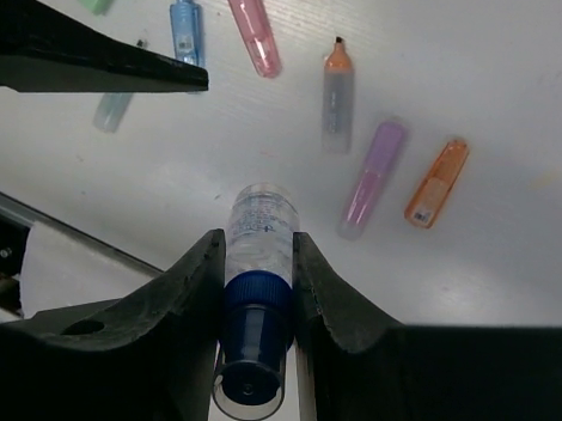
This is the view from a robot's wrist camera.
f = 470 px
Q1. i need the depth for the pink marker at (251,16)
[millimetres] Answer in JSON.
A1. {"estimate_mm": 411}

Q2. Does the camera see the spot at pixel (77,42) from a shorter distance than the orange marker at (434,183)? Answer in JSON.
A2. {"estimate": true}

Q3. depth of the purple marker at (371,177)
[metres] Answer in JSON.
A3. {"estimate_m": 0.430}

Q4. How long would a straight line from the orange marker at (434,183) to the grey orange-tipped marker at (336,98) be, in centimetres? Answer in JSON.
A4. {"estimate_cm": 11.6}

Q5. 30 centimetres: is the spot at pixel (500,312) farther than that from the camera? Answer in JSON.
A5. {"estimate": true}

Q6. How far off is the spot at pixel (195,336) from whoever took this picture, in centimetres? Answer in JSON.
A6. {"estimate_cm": 9.8}

